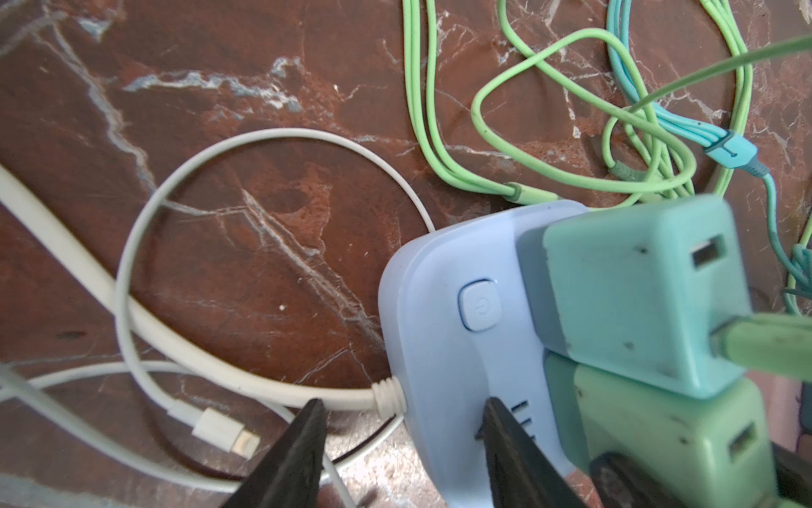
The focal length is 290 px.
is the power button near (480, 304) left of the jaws nope
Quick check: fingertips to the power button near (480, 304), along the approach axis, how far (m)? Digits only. 0.016
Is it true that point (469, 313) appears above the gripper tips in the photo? yep
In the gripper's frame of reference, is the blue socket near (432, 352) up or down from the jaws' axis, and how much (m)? up 0.020
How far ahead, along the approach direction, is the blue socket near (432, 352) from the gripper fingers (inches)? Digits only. 0.3
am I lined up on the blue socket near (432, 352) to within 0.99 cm nope
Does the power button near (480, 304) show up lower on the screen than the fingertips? nope
